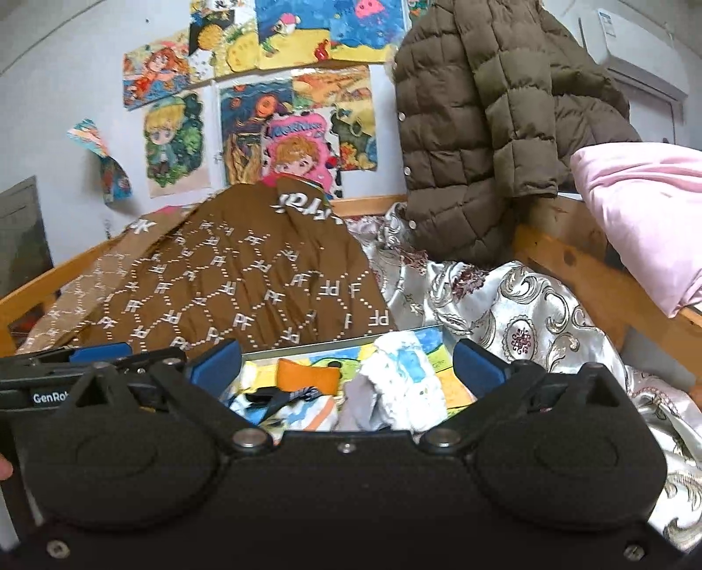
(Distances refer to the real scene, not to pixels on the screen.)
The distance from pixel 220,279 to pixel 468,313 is forty-seven centimetres.
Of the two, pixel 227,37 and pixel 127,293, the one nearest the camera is pixel 127,293.
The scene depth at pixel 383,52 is ninety-three centimetres.
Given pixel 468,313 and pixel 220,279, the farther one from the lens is pixel 220,279.
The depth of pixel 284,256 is sixty-five centimetres.
